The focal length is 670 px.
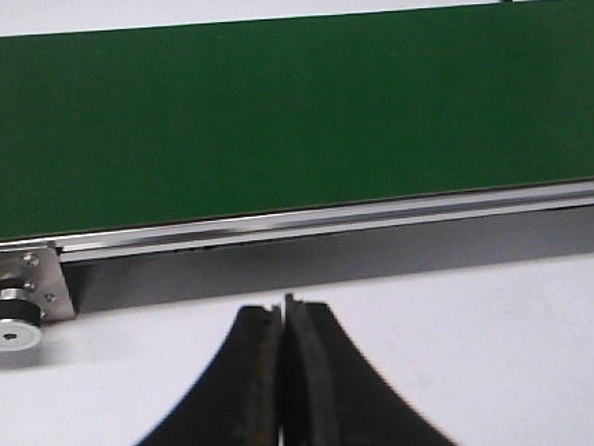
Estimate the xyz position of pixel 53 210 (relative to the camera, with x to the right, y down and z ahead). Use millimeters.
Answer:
(-116, -6, 320)

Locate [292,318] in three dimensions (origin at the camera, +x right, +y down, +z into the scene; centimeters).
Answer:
(-0.1, 1.6, 11.3)

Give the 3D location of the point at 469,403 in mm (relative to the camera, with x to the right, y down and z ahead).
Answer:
(87, 91, 352)

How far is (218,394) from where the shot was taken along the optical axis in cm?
8.7

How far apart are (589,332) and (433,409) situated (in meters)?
0.102

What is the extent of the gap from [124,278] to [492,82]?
0.239m

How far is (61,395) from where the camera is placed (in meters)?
0.340

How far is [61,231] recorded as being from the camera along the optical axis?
0.313 metres

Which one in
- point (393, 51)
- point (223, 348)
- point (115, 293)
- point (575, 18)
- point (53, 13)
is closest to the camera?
point (223, 348)

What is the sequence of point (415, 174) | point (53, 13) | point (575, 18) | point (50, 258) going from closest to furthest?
point (50, 258)
point (415, 174)
point (575, 18)
point (53, 13)

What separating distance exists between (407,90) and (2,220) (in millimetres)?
225

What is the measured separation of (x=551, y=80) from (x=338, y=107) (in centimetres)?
12.9

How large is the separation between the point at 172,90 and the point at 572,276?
0.254m

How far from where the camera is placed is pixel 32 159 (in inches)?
13.33

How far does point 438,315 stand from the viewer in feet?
1.250

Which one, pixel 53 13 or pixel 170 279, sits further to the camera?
pixel 53 13

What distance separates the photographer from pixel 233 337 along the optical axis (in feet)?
0.349

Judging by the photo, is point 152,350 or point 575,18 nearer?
point 152,350

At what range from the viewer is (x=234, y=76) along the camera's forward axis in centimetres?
38.4

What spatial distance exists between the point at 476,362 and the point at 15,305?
0.768 feet

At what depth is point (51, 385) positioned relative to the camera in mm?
342

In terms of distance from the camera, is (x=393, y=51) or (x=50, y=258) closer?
(x=50, y=258)

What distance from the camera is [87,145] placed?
34.6cm
